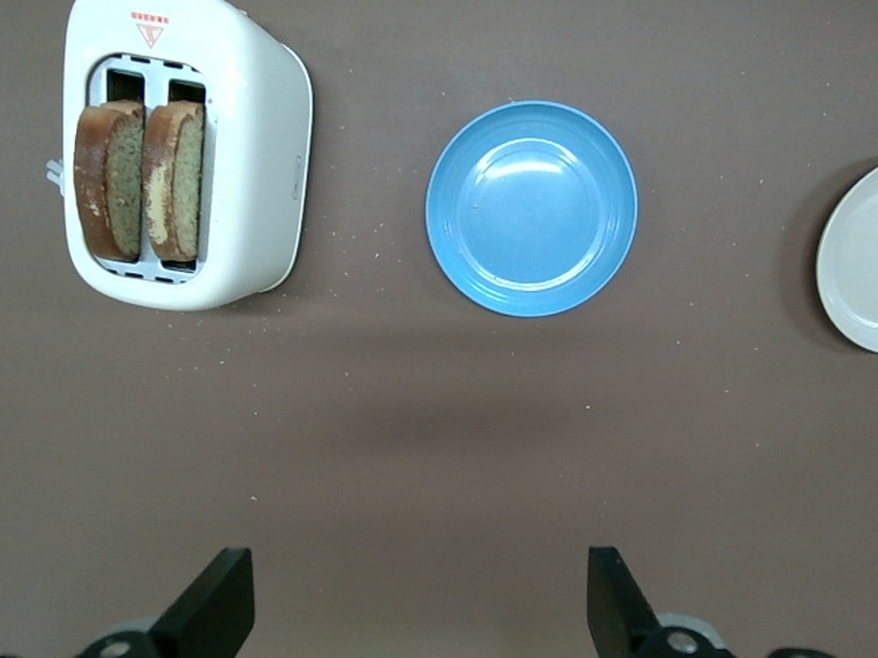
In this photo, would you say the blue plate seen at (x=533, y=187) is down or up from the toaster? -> down
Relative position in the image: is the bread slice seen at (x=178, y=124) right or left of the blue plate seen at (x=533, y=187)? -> left
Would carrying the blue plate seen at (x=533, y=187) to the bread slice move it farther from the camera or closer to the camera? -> closer
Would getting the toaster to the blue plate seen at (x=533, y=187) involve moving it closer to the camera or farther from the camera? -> farther
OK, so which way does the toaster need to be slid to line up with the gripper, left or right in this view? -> right
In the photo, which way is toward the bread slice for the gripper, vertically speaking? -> up
